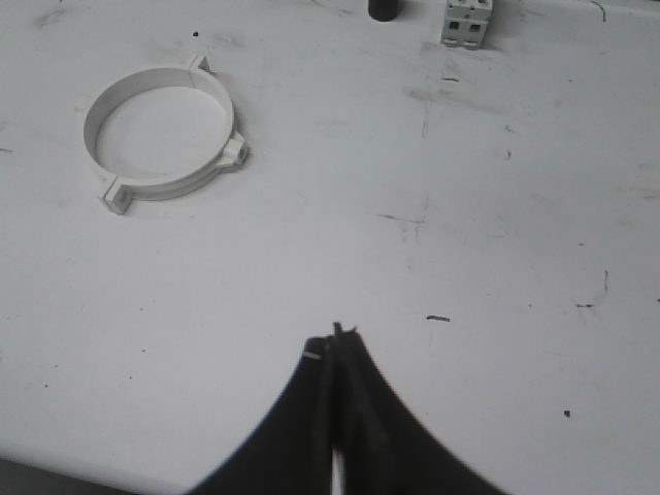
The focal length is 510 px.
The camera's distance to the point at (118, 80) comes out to 0.418m.
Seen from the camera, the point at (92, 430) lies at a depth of 0.312m.
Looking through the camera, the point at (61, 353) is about 0.335m away.
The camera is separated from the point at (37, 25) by 0.480m.
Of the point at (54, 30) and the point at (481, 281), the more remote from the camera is the point at (54, 30).
